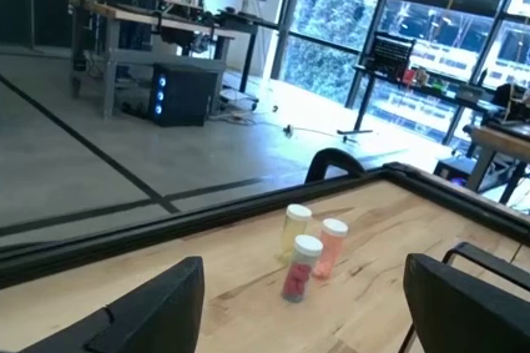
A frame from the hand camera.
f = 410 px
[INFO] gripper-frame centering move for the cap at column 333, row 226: 2.3in right, then 4.5in down.
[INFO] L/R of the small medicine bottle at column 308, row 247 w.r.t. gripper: Right.
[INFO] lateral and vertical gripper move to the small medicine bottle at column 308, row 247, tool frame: 1.1in right, then 4.3in down.
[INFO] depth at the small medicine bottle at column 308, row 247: 14.5in.
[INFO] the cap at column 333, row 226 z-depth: 16.8in.
